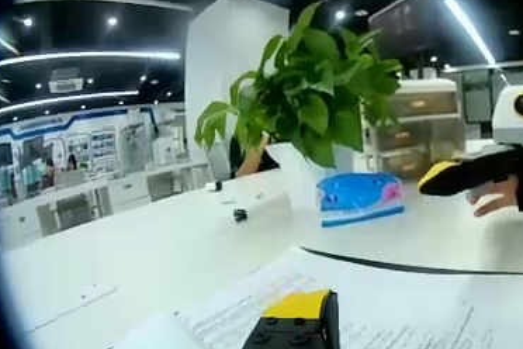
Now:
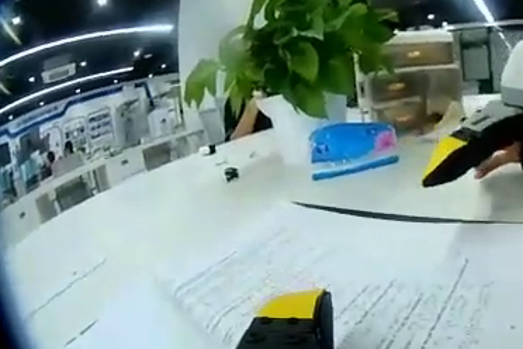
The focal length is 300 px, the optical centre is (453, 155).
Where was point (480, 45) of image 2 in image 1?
[481, 87]
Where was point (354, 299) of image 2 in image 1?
[370, 342]
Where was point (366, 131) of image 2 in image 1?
[373, 181]
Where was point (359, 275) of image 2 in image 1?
[372, 321]
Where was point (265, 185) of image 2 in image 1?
[274, 228]
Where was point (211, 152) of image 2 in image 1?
[217, 189]
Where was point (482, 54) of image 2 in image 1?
[484, 96]
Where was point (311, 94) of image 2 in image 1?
[319, 143]
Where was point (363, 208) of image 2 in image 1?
[373, 258]
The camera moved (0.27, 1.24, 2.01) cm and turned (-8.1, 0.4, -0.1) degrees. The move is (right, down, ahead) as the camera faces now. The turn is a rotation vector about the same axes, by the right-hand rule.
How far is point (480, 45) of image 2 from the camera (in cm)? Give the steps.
In image 1: (481, 87)
Lens distortion: small
Without the rotation = (481, 87) rotated by (8.1, -0.4, 0.1) degrees = (480, 41)
Disparity in y = 41 − 45 = -4 px, too small to triangulate
Depth ≈ 538.4 cm
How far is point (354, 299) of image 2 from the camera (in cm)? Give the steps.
In image 1: (370, 342)
Lens distortion: too large to triangulate
Depth ≈ 15.3 cm
